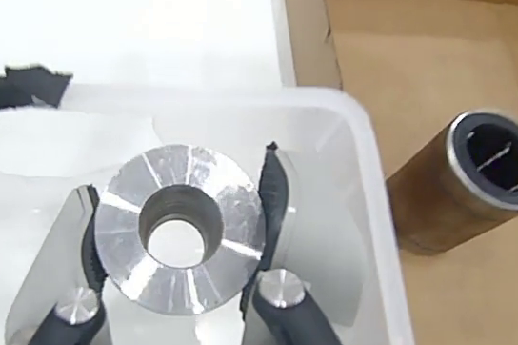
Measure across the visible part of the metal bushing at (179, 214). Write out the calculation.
Real size ≈ 4.2 cm
Endpoints: (179, 144), (179, 314)
Size in the image = 314 − 144 = 170 px
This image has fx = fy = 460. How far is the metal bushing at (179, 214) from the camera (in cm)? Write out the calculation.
Distance from the camera = focal length × real size ÷ size in the image = 460 × 4.2 ÷ 170 = 11.4 cm
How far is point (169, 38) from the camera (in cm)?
30.4
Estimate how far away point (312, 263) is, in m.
0.099
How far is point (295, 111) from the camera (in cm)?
17.4
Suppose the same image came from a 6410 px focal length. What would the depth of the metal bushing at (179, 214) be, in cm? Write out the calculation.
Distance from the camera = focal length × real size ÷ size in the image = 6410 × 4.2 ÷ 170 = 158.4 cm
